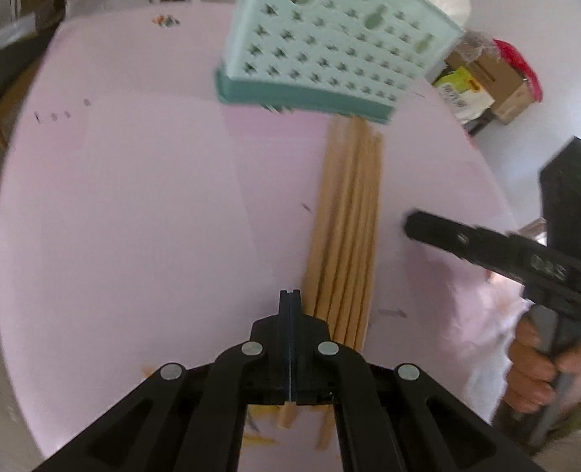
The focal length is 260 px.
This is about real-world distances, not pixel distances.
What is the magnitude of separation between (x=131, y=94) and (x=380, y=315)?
241 mm

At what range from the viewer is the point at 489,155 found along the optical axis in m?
1.200

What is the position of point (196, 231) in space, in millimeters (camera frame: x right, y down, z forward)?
(-49, -3, 129)

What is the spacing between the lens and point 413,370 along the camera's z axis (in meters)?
0.065

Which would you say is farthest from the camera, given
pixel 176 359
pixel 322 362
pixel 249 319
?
pixel 249 319

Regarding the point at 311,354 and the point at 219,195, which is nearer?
the point at 311,354

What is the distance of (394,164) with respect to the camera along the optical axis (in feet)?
0.724

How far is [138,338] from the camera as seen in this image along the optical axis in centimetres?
9.6

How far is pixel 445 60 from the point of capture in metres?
1.034

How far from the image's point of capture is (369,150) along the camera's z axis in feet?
0.682

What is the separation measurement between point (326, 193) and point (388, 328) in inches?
3.84

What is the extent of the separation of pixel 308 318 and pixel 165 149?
0.130 meters

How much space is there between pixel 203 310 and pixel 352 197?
122 mm

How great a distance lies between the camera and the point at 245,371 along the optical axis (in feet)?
0.227

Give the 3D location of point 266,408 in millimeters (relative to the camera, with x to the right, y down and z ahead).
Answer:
(-11, 81, 102)

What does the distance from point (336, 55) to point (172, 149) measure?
0.470 ft

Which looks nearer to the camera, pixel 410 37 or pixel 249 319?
pixel 249 319

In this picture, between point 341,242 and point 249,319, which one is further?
point 341,242

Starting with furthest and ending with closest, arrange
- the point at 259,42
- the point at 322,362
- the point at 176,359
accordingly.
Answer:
the point at 259,42, the point at 176,359, the point at 322,362

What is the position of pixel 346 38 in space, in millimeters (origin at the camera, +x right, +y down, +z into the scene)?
(43, -150, 150)

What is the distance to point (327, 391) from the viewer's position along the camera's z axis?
0.066 metres

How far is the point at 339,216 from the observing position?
164mm

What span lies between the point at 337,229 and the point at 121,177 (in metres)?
0.136
